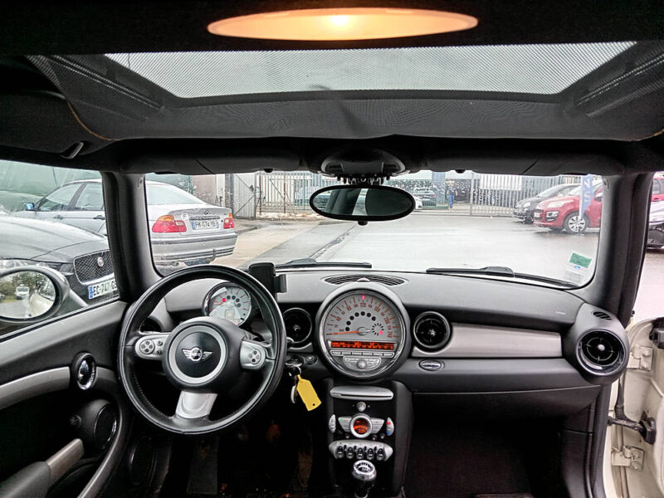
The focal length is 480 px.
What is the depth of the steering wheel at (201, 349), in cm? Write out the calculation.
Endpoints: (117, 349), (286, 349)
Real size ≈ 38.2 cm
Size in the image = 286 − 117 = 169 px
Distance from the camera = focal length × real size / size in the image = 480 × 38.2 / 169 = 108.5 cm
